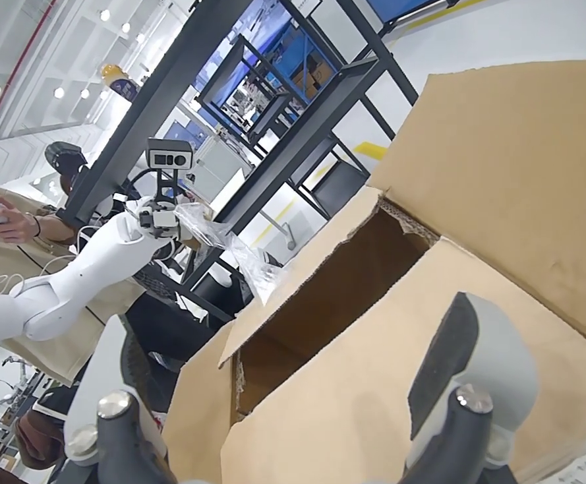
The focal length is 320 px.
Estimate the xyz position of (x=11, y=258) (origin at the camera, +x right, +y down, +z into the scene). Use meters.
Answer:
(-0.729, 0.044, 0.817)

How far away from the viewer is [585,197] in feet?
0.462

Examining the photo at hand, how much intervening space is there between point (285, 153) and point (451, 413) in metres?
0.905

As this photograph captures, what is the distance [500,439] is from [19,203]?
3.851ft

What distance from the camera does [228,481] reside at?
20.9cm

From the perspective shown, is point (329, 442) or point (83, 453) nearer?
point (83, 453)

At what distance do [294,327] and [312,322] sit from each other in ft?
0.079

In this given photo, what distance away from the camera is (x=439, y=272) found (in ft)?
0.614

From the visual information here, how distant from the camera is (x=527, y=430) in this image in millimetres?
115

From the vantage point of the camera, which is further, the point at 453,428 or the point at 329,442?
the point at 329,442

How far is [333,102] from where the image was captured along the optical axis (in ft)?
2.762

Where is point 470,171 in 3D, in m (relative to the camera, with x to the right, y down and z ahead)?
(0.122, -0.048, 0.220)

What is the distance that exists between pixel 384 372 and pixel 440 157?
17.8 cm

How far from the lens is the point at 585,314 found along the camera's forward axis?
120mm

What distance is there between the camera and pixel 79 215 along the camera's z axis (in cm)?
78.8

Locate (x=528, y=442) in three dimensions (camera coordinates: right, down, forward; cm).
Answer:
(9.3, 7.9, 11.2)

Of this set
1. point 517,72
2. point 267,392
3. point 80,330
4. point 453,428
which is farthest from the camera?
point 80,330

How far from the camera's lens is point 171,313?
0.983 metres

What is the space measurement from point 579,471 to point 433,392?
4.08 inches

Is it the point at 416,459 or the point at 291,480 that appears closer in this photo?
the point at 416,459

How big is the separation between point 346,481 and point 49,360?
0.885m

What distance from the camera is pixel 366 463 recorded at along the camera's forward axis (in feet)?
0.490

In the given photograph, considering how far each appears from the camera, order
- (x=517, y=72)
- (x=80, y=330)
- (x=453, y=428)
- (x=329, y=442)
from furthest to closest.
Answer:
(x=80, y=330)
(x=517, y=72)
(x=329, y=442)
(x=453, y=428)
